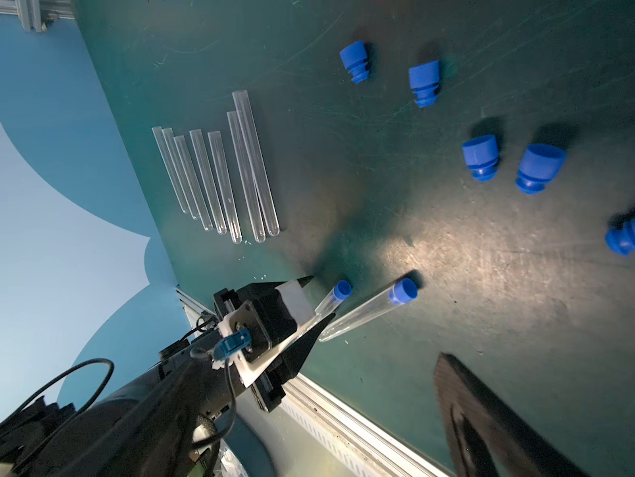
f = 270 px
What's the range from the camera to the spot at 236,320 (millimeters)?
About 219 millimeters
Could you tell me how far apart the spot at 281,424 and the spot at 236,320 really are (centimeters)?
About 45.0 centimeters
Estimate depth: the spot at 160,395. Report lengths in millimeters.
About 86 millimeters
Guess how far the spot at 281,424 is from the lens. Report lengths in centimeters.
About 56.4 centimeters
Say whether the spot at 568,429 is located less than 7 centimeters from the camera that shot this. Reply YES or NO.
NO
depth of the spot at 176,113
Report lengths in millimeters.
About 396 millimeters
